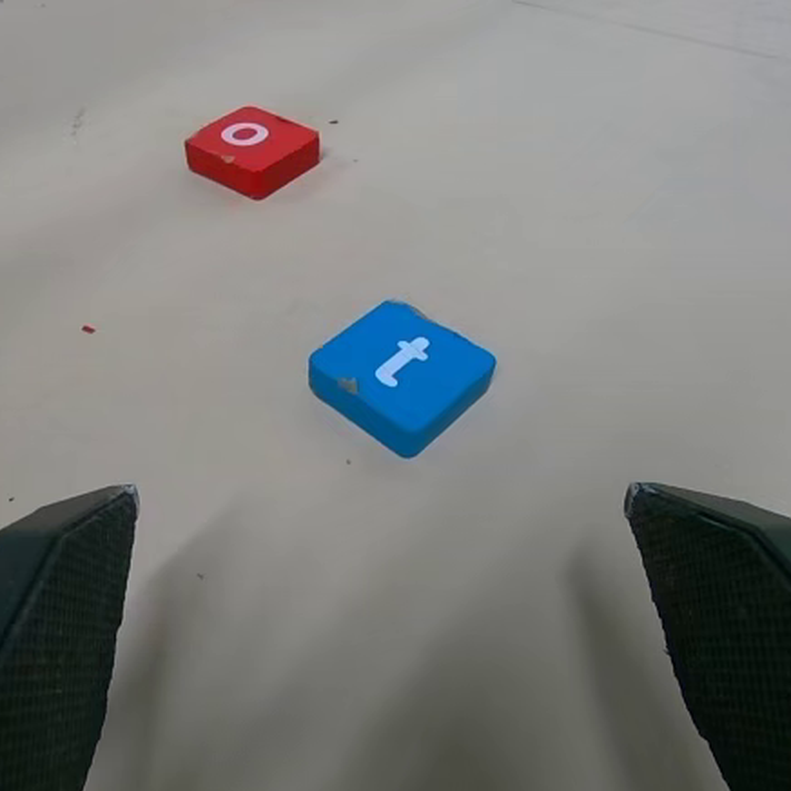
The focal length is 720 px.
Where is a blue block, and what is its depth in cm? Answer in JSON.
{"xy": [398, 372], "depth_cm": 14.4}
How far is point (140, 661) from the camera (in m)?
0.112
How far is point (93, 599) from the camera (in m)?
0.083
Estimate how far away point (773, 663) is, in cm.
7.0
